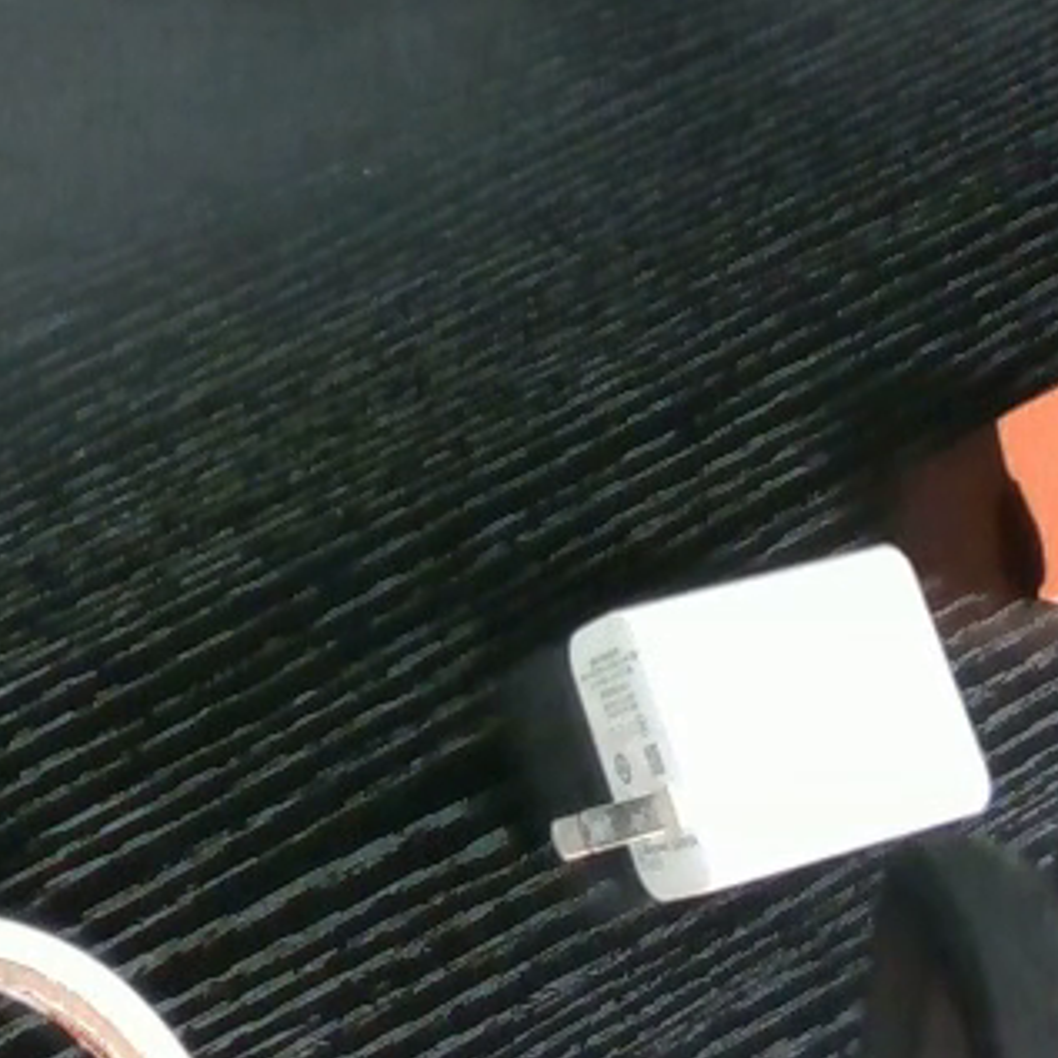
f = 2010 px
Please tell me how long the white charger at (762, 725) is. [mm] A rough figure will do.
Roughly 71 millimetres.
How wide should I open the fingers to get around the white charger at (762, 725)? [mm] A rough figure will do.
Roughly 47 millimetres.
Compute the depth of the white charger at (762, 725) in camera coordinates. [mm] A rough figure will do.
Roughly 323 millimetres.
